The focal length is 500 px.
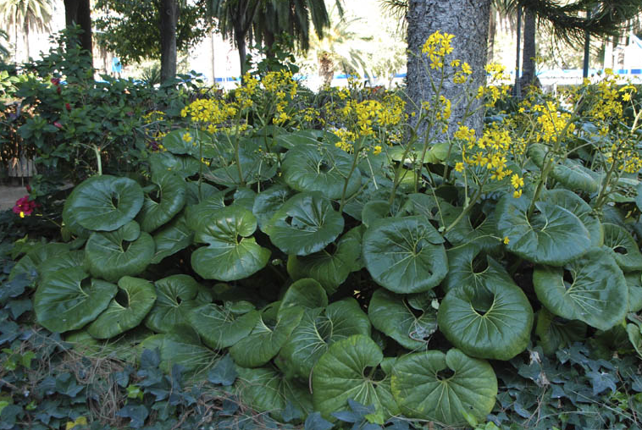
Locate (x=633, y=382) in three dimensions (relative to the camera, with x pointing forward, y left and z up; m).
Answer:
(1.94, -1.23, -0.66)

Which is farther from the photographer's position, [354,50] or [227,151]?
[354,50]

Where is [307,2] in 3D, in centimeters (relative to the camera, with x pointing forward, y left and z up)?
(2012, 55, 849)

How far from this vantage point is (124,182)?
8.78ft

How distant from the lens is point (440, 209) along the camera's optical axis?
2.35 m

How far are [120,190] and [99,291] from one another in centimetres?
56

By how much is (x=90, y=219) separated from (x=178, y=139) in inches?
32.2

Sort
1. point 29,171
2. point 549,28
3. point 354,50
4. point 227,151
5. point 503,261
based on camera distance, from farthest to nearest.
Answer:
point 354,50 > point 549,28 > point 29,171 > point 227,151 > point 503,261

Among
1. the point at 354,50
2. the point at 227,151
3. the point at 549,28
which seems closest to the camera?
the point at 227,151

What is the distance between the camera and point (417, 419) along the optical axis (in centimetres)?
180

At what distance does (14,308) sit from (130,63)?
52.6 feet

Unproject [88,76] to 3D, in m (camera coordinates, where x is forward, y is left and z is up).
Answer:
(3.32, 1.50, 0.90)

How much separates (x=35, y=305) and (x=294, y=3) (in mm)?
19799

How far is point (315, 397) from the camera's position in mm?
1855

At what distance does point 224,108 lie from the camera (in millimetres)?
2498

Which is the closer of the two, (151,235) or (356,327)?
(356,327)

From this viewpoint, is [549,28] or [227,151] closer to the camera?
[227,151]

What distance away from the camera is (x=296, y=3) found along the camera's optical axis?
20.1 meters

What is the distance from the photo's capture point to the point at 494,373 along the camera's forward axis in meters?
1.85

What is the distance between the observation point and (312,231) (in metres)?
2.23

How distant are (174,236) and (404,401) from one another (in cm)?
140

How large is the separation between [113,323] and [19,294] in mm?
572

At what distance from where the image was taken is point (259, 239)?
2527mm
